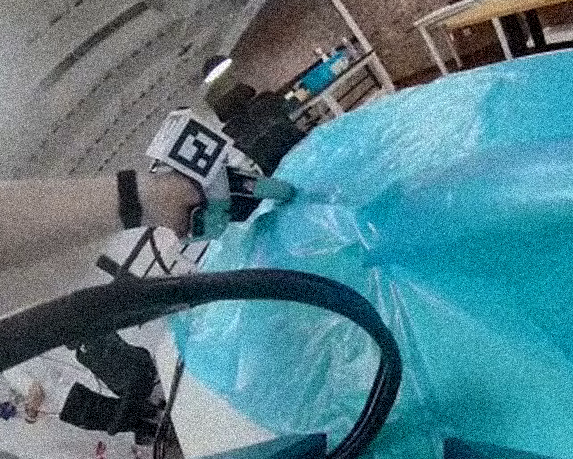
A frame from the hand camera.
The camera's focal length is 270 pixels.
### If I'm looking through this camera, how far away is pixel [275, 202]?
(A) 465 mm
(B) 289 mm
A

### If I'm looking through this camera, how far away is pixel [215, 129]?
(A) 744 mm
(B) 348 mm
B

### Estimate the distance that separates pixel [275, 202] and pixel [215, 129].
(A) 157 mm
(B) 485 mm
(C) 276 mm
A

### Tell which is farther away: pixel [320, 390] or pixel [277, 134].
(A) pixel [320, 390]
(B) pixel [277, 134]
B

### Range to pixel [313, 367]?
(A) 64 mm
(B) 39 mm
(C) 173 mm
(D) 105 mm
C

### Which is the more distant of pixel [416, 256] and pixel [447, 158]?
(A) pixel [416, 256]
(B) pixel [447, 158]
B

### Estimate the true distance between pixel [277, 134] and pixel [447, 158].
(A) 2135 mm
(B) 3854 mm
A

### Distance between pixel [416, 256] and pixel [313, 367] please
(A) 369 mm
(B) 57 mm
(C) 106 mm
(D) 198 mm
C

